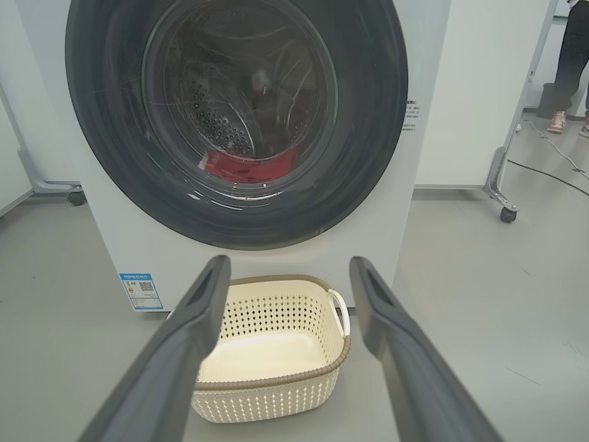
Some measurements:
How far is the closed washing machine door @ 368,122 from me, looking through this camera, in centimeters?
The depth is 44cm.
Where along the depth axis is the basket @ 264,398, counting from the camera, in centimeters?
That's 43cm.
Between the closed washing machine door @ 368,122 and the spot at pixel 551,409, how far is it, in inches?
Approximately 24in.
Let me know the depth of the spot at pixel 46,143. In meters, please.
The depth is 1.13m.
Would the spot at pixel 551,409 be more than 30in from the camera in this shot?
no
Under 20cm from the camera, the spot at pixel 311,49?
no
